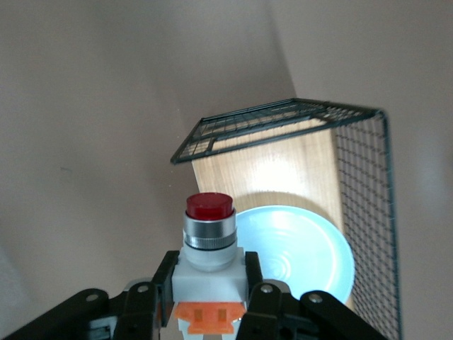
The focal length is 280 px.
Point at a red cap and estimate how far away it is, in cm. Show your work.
Pixel: (205, 205)
Edges: (187, 206), (232, 206)
Size in pixels = 232 - 187 = 45 px
Real size ≈ 2.3 cm
Depth = focal length * real size / size in pixels = 280 * 2.3 / 45 = 14.3 cm
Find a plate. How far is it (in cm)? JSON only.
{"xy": [304, 253], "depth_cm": 31.9}
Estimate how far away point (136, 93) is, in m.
0.422
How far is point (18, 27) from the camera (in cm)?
39.7
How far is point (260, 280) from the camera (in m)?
0.128
